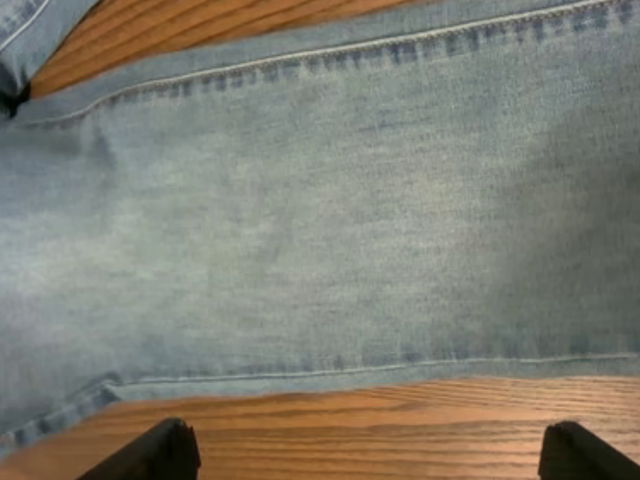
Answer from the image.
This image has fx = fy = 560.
Q: What's the offset between my fingertips and the denim at x=564, y=175, per axis of my own frame (millimetres)?
A: right: 83, up: 1 and forward: 156
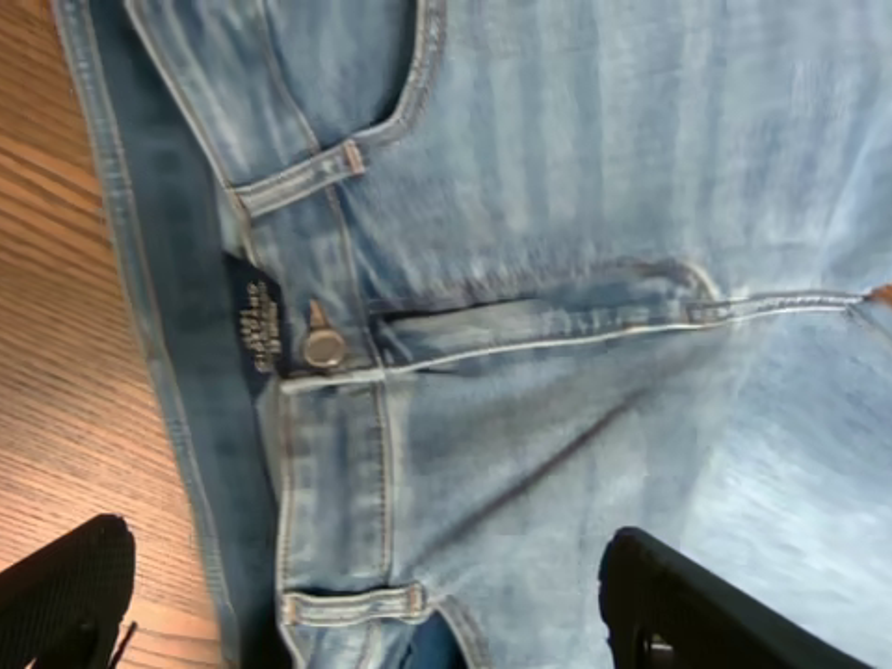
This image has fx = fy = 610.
Q: What's the offset between my fingertips and the denim at x=590, y=197, per axis of my own frame (millimetres)?
A: right: 89, up: 14 and forward: 175
